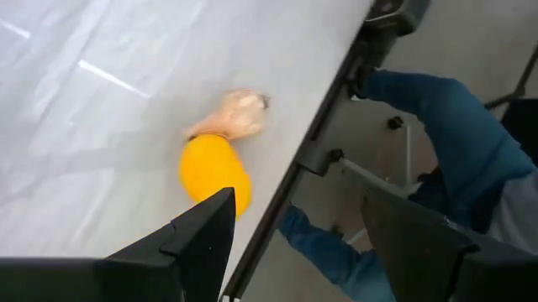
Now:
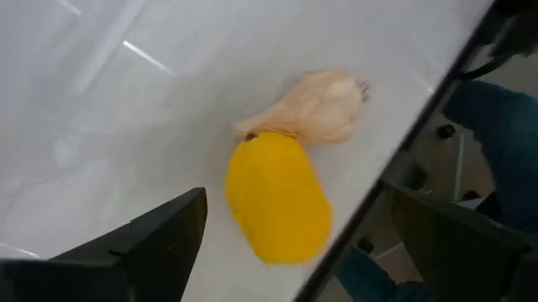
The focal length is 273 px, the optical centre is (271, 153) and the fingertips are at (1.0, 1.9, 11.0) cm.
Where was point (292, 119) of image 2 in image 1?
[219, 123]
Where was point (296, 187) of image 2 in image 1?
[225, 168]
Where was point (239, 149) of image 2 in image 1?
[185, 147]
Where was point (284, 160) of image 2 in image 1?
[215, 152]
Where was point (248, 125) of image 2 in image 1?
[191, 130]
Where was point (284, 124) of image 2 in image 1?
[215, 127]
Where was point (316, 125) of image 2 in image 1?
[234, 126]
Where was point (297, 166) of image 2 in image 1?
[224, 154]
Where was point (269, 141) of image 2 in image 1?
[204, 140]
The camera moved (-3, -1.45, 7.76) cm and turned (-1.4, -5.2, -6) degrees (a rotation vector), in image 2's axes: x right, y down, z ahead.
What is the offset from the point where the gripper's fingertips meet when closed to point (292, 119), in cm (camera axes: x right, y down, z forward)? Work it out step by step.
Match in image 1: (219, 123)
Lens distortion: small
Corrected for the turn = (219, 123) rotated by (1.4, 5.2, 6) degrees = (248, 113)
Parallax in x = 248 - 292 = -44 px
Pixels from centre = 248 - 271 = -23 px
Depth = (focal length × move right - pixels from centre × move ahead) / parallax = (273 × (-3) - (-23) × 7.76) / (-44) = (-819 - (-178.48)) / (-44) = -640.52 / (-44) = 14.6 cm
Right of the camera = (x - centre x) × depth / focal length = (292 - 271) × 14.6 / 273 = 1.1 cm
Down from the camera = (y - centre y) × depth / focal length = (119 - 153) × 14.6 / 273 = -1.8 cm
From the fingertips = (right, down, depth) - fingertips = (1.1, -1.8, 14.6) - (1.0, 1.9, 11.0) = (0.1, -3.7, 3.6) cm
Would the fingertips close on that exact spot? no
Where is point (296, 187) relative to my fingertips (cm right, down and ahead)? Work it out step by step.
Match in image 1: (225, 168)
Lens distortion: small
Corrected for the turn = (225, 168) rotated by (1.4, 5.2, 6) degrees = (249, 158)
Parallax in x = 249 - 296 = -47 px
Pixels from centre = 249 - 271 = -22 px
Depth = (focal length × move right - pixels from centre × move ahead) / parallax = (273 × (-3) - (-22) × 7.76) / (-47) = (-819 - (-170.72)) / (-47) = -648.28 / (-47) = 13.8 cm
Right of the camera = (x - centre x) × depth / focal length = (296 - 271) × 13.8 / 273 = 1.3 cm
Down from the camera = (y - centre y) × depth / focal length = (187 - 153) × 13.8 / 273 = 1.7 cm
From the fingertips = (right, down, depth) - fingertips = (1.3, 1.7, 13.8) - (1.0, 1.9, 11.0) = (0.3, -0.2, 2.8) cm
Would the fingertips close on that exact spot? no
